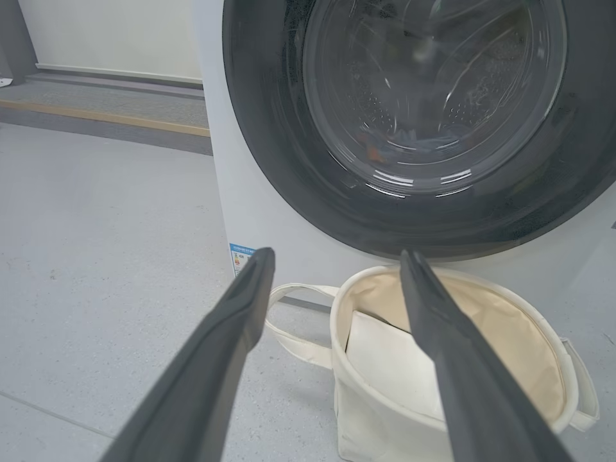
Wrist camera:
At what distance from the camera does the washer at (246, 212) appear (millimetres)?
580 mm

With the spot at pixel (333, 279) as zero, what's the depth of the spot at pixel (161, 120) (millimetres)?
754 mm

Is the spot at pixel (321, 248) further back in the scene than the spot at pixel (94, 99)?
nope

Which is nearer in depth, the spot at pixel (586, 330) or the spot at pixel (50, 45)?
the spot at pixel (586, 330)

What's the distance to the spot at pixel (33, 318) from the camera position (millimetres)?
710 mm

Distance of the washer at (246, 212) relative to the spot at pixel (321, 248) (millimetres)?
148 mm

